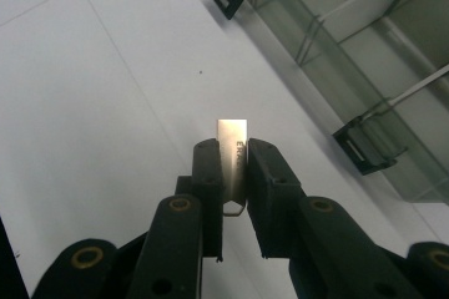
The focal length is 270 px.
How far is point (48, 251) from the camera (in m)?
0.151
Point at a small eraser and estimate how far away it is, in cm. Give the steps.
Pixel: (232, 150)
Opposite edges: (232, 120), (232, 216)
Apparent span = 216 - 120 = 96 px
Actual span ~ 3.7 cm
Distance from the camera = focal length * actual span / apparent span = 270 * 3.7 / 96 = 10.4 cm
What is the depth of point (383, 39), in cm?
16.1
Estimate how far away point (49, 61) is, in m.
0.178
